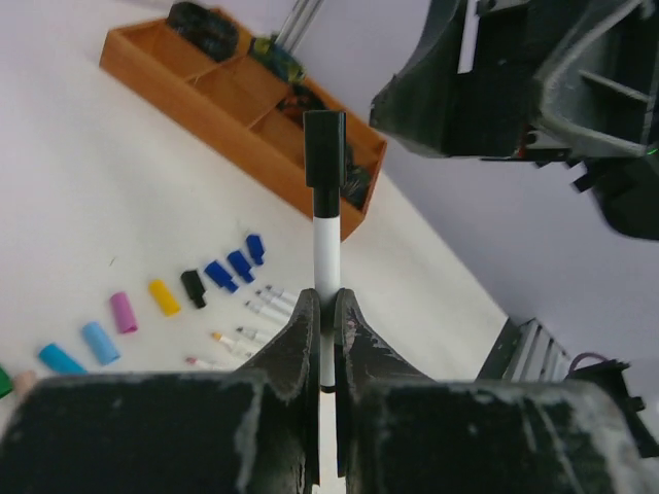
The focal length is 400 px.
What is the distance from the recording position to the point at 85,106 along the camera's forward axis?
399 mm

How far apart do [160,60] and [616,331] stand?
31.29 inches

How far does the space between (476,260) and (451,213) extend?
0.327 ft

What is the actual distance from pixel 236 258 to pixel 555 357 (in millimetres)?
577

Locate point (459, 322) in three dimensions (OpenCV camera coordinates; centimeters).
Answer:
(17.5, 10.8, 56.8)

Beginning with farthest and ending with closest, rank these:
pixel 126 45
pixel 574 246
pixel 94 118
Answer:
pixel 574 246, pixel 126 45, pixel 94 118

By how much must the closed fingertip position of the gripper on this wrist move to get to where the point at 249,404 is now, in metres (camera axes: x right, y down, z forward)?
(-0.006, -0.004, -0.110)

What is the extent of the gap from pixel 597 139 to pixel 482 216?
58.9 cm

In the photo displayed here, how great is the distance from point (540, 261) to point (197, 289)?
0.587 m

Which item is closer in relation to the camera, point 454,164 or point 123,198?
point 123,198

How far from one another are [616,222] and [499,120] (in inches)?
5.27

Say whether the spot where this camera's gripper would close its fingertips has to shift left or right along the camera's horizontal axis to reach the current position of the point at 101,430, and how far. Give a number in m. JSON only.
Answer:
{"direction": "left", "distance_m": 0.016}

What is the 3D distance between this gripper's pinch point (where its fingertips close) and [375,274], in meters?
0.372

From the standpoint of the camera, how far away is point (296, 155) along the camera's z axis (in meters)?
0.552

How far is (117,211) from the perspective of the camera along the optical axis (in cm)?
34.8

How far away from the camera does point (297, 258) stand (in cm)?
44.8

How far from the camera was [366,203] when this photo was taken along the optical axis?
1.682 ft

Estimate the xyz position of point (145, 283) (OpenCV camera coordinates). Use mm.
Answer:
(-154, 30, 323)

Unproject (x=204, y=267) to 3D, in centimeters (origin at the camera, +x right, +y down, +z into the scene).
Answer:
(-12.0, 1.9, 36.7)

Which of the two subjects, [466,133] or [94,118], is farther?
[94,118]

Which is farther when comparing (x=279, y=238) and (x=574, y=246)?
(x=574, y=246)

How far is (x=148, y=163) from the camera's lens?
404 millimetres

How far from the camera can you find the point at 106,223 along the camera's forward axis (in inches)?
13.16

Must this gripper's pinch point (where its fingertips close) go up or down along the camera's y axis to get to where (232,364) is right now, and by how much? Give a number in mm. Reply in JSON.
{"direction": "down", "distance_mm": 77}

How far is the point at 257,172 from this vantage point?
482 mm

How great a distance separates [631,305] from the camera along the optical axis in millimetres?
635

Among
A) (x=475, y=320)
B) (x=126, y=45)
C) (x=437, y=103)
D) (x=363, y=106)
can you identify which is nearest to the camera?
(x=437, y=103)
